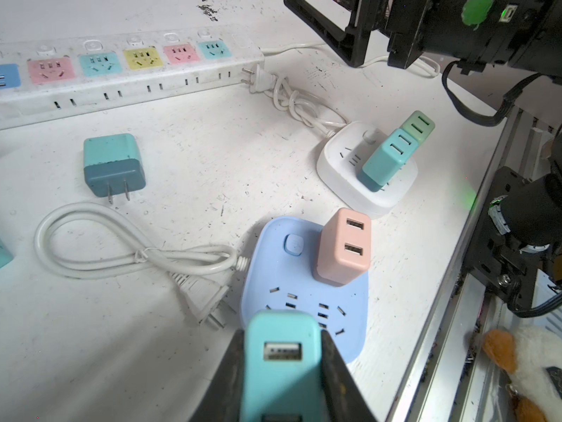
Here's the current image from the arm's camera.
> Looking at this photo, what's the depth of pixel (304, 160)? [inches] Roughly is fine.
11 inches.
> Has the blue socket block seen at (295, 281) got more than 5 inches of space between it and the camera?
Yes.
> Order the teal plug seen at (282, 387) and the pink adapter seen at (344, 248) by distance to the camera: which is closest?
The teal plug.
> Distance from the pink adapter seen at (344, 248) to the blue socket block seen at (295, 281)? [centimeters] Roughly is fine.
5 centimeters.
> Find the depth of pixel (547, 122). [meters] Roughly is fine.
0.45 meters.
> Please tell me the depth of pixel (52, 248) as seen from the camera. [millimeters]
187 millimeters.
